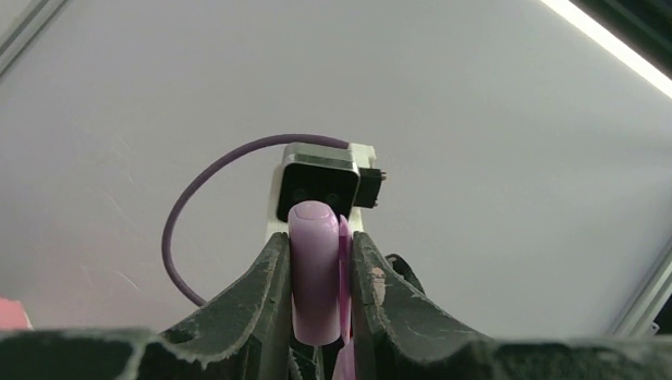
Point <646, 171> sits 79 centimeters from the camera.
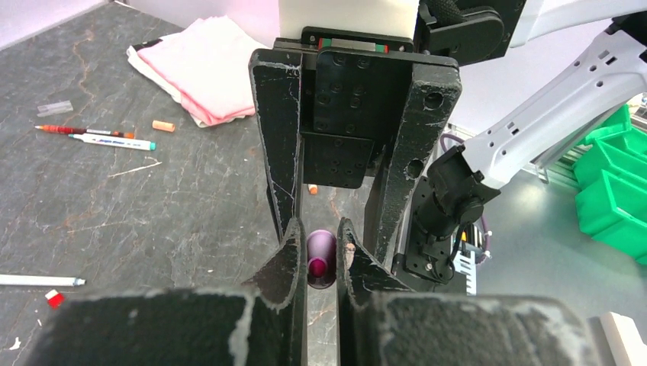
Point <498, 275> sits 52 centimeters from the camera.
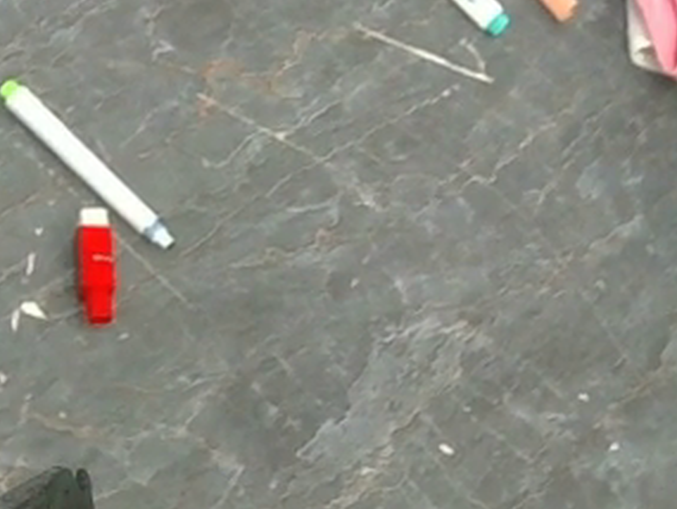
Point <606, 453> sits 42 centimeters from the camera.
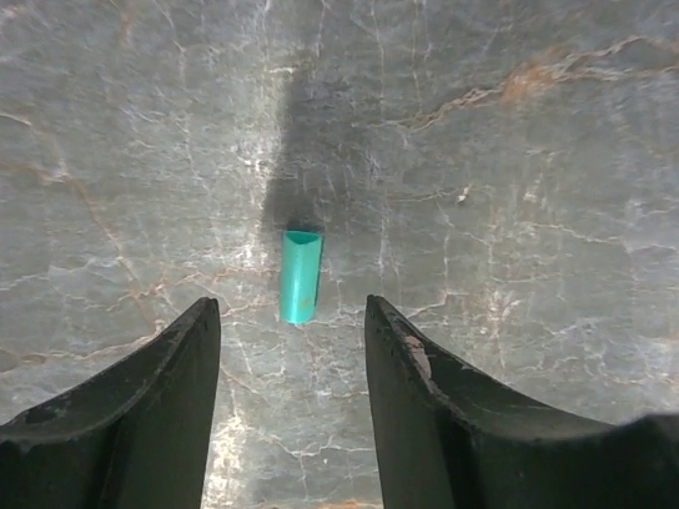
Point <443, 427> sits 7 centimeters from the camera.
